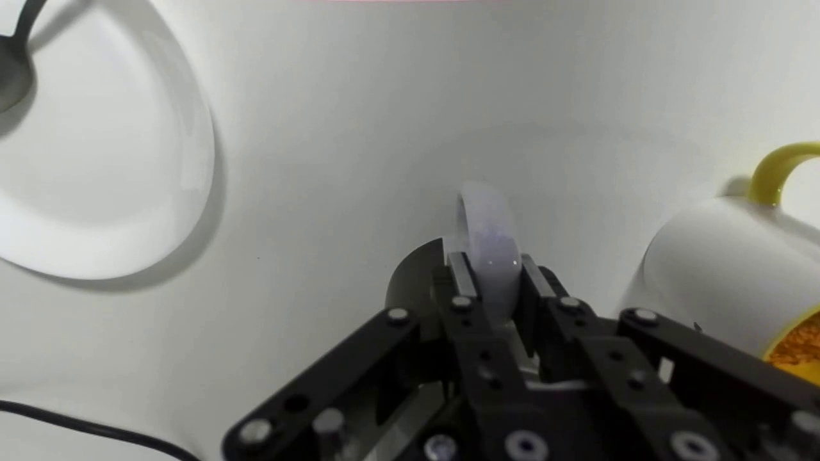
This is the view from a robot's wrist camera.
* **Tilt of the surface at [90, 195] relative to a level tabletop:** 1 degree
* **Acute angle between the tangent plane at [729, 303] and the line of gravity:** 2 degrees
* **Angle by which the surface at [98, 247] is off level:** 29 degrees
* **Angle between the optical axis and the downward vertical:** 23 degrees
